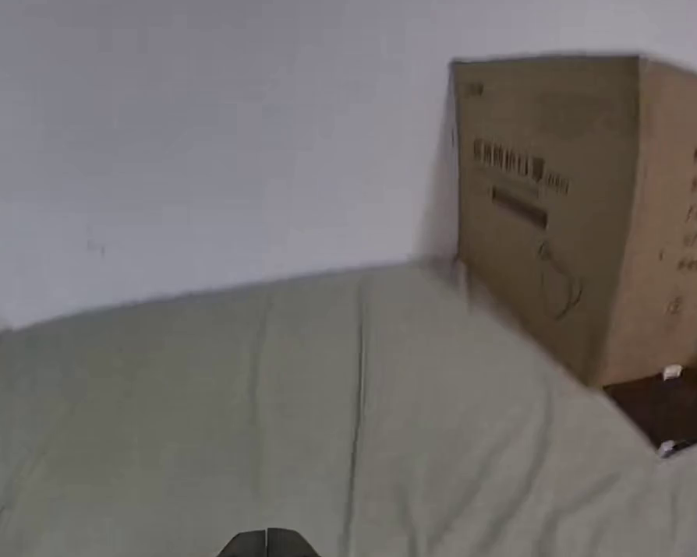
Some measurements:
Input: What's the distance to the point at (310, 323) from the camera position?
Output: 878 mm
Input: From the camera's point of view, which is nearer: the point at (410, 352) or the point at (222, 236)?
Output: the point at (410, 352)
Input: Where along the depth axis is the point at (276, 371), counting from the camera?
Output: 728 mm
Input: Work out how far the point at (119, 373) is from the camera's viewpoint.
Output: 747 mm
Input: Distance of the point at (396, 188) from the lens?
Output: 1100 mm
Input: What's the distance from my viewpoint to the point at (385, 207)?
Output: 1111 mm
Input: Please estimate how far the point at (222, 236) lies from the point at (396, 188).
Output: 444 mm
